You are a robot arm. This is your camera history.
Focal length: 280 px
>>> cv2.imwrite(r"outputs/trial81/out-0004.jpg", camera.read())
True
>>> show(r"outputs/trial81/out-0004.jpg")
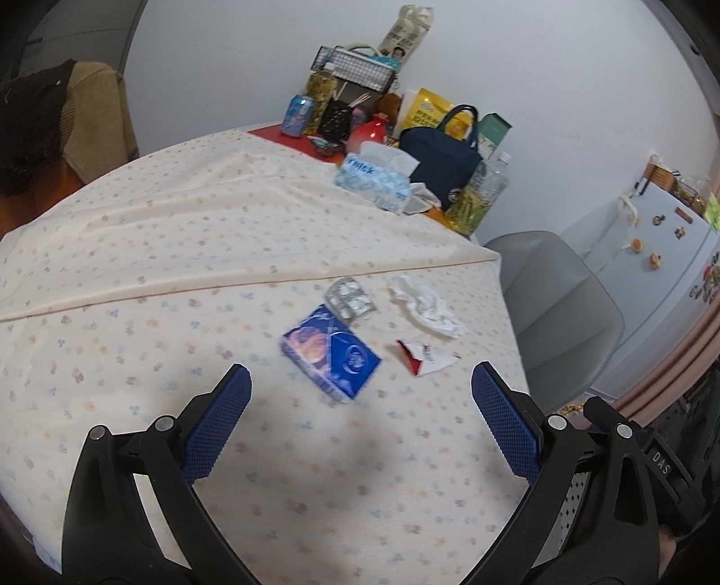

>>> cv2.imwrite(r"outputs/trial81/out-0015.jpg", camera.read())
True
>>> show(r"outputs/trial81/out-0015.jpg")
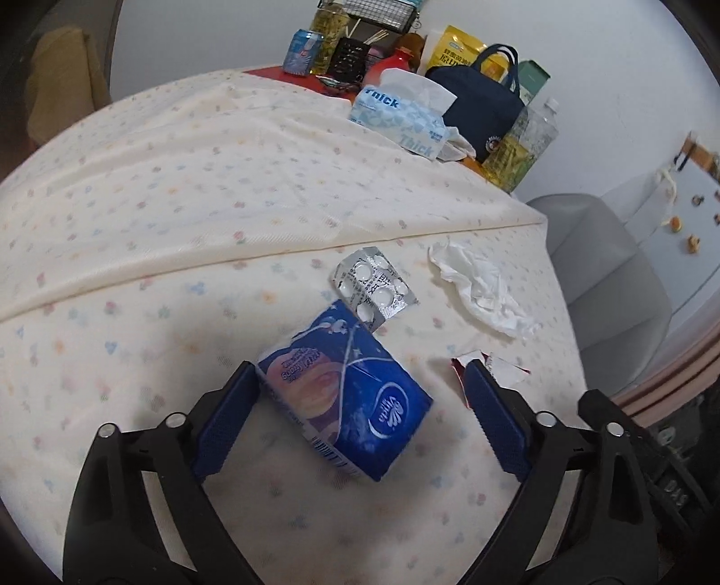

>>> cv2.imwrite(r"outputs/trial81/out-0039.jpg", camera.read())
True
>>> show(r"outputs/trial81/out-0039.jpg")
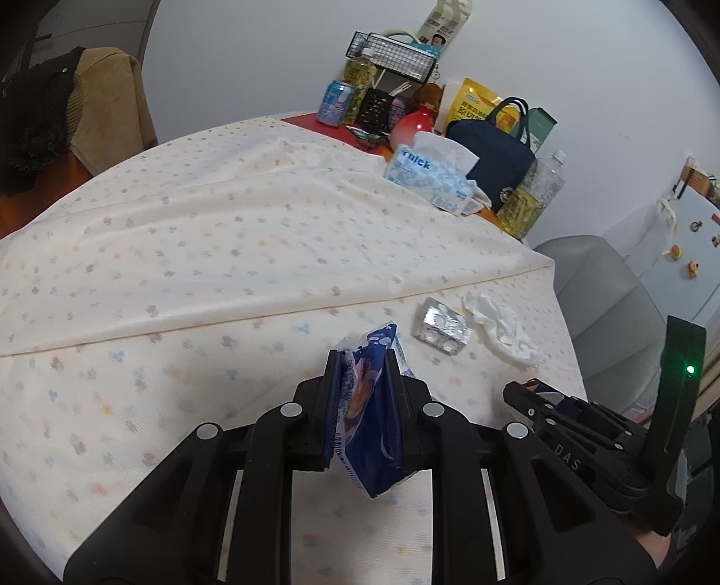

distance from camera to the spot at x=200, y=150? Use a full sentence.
The spot at x=200, y=150 appears at a camera distance of 29.0 centimeters.

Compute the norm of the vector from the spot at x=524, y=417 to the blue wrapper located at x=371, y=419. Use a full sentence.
The vector from the spot at x=524, y=417 to the blue wrapper located at x=371, y=419 has a length of 14.2 centimeters.

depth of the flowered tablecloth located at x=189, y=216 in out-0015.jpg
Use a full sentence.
The camera is separated from the flowered tablecloth located at x=189, y=216 in out-0015.jpg by 14.8 centimeters.

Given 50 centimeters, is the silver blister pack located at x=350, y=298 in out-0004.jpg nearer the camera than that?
yes

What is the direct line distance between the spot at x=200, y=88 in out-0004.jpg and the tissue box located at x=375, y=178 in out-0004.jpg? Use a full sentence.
The real-world distance between the spot at x=200, y=88 in out-0004.jpg and the tissue box located at x=375, y=178 in out-0004.jpg is approximately 105.5 centimeters.

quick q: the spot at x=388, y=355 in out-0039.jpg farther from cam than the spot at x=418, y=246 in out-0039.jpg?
no

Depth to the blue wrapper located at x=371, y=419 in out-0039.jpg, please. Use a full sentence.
From the lens, the blue wrapper located at x=371, y=419 in out-0039.jpg is about 10.0 centimeters away.

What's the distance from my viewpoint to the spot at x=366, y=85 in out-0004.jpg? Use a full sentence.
The spot at x=366, y=85 in out-0004.jpg has a depth from the camera of 69.8 centimeters.

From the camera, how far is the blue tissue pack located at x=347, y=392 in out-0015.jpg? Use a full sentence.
Measured from the camera, the blue tissue pack located at x=347, y=392 in out-0015.jpg is 10.7 centimeters away.

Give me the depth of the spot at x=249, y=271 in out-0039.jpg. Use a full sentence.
The z-distance from the camera to the spot at x=249, y=271 in out-0039.jpg is 19.3 centimeters.

